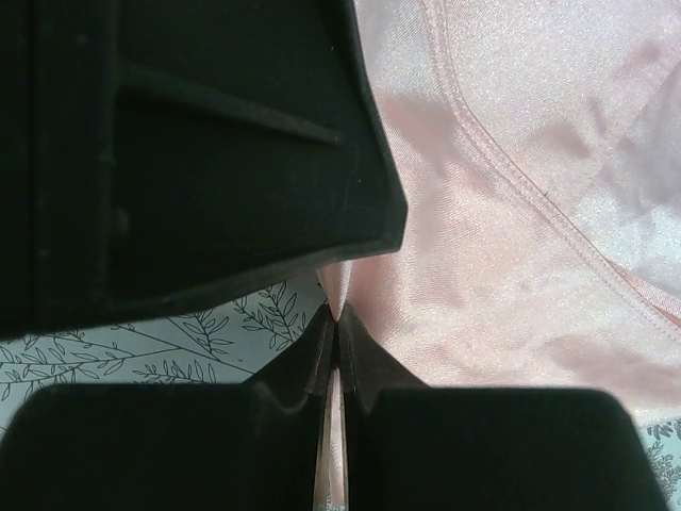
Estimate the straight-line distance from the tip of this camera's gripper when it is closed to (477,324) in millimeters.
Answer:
69

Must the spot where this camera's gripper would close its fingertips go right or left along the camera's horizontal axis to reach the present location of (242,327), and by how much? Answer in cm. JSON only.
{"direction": "left", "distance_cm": 3.6}

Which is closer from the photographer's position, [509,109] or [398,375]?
[398,375]

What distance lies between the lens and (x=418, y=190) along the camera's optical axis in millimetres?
153

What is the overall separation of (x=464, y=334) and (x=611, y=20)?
0.131 meters

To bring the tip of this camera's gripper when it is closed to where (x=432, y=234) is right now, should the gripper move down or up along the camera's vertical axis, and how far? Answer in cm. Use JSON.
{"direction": "up", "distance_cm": 2.9}

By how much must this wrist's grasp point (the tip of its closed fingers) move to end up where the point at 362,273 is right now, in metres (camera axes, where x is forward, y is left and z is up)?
(0.001, -0.009, 0.015)

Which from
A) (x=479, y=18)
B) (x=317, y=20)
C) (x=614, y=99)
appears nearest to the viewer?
(x=317, y=20)

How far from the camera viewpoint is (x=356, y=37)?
71mm

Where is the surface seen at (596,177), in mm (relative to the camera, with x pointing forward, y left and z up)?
(170, -105, 34)

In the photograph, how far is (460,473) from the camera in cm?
3.0

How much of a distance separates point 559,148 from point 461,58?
0.179ft

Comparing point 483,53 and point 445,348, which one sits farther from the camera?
point 445,348

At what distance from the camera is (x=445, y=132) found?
150 millimetres

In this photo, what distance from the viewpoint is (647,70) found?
0.526 ft

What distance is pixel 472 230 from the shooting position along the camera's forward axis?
165 mm

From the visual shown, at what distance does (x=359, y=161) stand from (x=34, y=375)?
14.2 centimetres

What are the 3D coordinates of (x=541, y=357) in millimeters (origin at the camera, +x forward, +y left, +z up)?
(197, -95, -46)

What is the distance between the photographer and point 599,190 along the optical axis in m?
0.172

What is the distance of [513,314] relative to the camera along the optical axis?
18.5 cm

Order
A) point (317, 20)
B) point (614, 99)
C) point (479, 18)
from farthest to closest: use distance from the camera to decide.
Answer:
point (614, 99) > point (479, 18) > point (317, 20)

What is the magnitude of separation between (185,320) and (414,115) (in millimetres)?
110

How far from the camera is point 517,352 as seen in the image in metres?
0.193

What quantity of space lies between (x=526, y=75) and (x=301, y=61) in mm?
118

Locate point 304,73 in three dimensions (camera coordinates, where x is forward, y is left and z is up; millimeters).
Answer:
(66, 6, 30)
